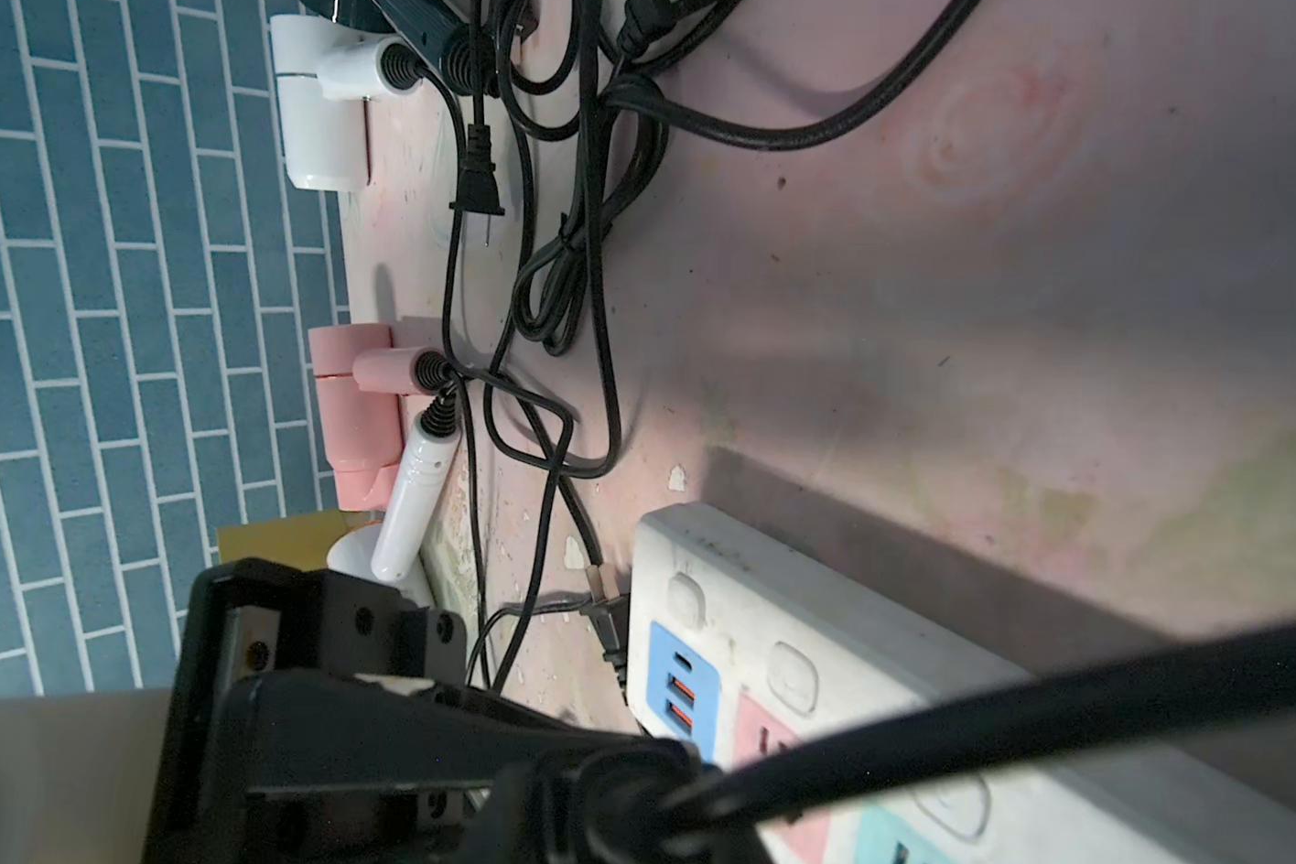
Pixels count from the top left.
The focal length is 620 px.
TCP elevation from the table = 11.0 centimetres
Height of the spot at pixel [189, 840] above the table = 16.4 centimetres
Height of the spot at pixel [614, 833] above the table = 11.6 centimetres
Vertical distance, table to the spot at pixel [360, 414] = 3.7 centimetres
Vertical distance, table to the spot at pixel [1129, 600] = 0.0 centimetres
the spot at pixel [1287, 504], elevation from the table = 0.0 centimetres
